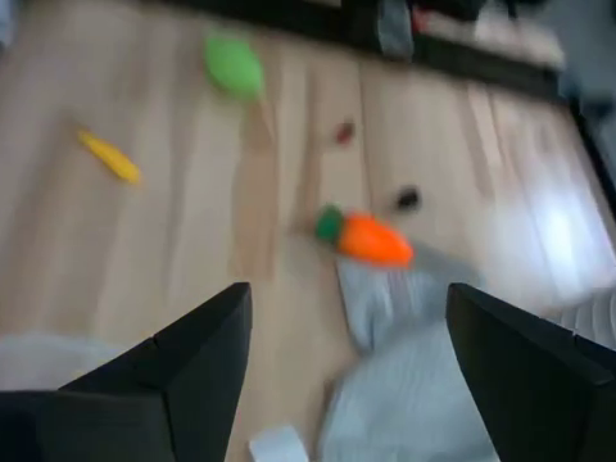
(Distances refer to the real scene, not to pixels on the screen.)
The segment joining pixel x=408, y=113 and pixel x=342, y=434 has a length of 39.0 centimeters.
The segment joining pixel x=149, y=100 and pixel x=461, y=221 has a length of 36.2 centimeters.
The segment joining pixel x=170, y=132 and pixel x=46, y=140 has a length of 10.8 centimeters.
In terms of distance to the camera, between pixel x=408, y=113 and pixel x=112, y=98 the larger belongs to pixel x=408, y=113.
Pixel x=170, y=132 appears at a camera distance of 42.4 centimeters.
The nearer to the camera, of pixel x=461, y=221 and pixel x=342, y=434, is pixel x=342, y=434.
